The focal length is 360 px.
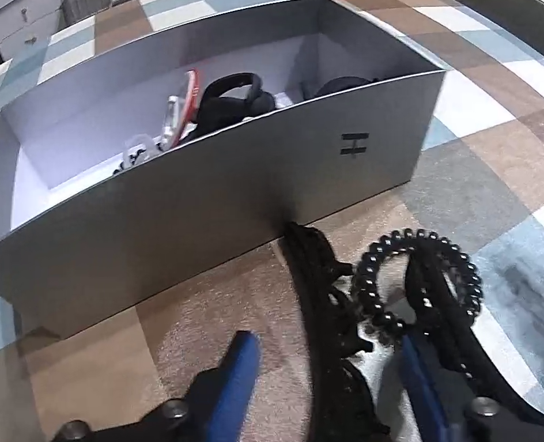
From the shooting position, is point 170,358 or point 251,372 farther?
point 170,358

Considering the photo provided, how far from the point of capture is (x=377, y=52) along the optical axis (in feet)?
0.479

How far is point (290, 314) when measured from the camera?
0.130 metres

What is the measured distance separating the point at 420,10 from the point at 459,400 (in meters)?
0.377

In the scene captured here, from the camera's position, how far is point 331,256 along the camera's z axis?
133mm

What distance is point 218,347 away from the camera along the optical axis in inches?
4.93

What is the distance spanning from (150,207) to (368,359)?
91mm

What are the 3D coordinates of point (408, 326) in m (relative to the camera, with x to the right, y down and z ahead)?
(0.049, 0.038, 0.119)

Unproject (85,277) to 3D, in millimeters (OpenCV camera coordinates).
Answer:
(-66, 18, 111)

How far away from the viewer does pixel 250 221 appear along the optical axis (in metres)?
0.133

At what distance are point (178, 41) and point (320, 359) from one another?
0.156 meters

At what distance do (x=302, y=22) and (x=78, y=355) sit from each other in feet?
0.643

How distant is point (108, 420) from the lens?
0.110m

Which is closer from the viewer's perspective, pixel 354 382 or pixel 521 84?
pixel 354 382

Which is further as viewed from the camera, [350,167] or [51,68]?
[51,68]

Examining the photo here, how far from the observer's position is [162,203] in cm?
10.5

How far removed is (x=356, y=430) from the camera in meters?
0.095

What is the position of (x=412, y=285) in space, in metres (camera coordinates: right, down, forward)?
(0.051, 0.023, 0.120)

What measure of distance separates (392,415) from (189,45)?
0.608ft

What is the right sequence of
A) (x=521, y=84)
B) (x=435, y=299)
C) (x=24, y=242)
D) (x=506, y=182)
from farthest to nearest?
(x=521, y=84) → (x=506, y=182) → (x=435, y=299) → (x=24, y=242)

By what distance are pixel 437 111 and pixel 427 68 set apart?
0.088 m

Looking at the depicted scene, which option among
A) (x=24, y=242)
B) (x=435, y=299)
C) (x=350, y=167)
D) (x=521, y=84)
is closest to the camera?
(x=24, y=242)

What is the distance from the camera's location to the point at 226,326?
13.0 cm
